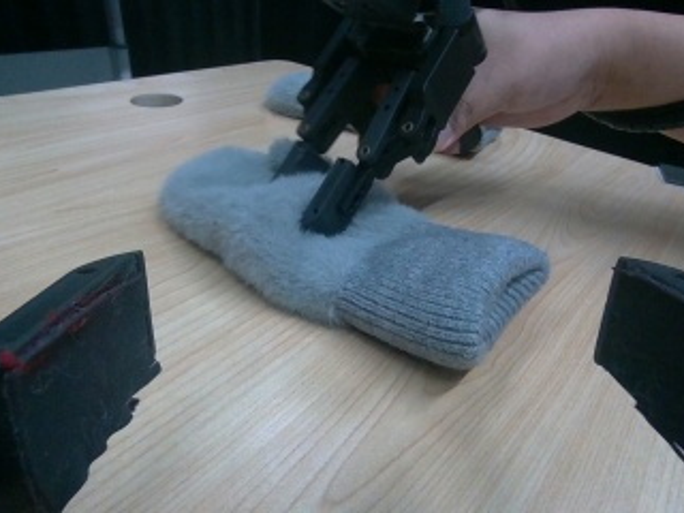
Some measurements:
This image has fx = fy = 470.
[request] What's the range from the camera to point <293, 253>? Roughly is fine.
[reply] 21 cm
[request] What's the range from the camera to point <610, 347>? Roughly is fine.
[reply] 9 cm
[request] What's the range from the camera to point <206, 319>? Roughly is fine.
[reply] 20 cm
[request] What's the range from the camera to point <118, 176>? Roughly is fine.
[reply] 31 cm
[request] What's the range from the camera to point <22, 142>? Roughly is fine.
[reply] 35 cm
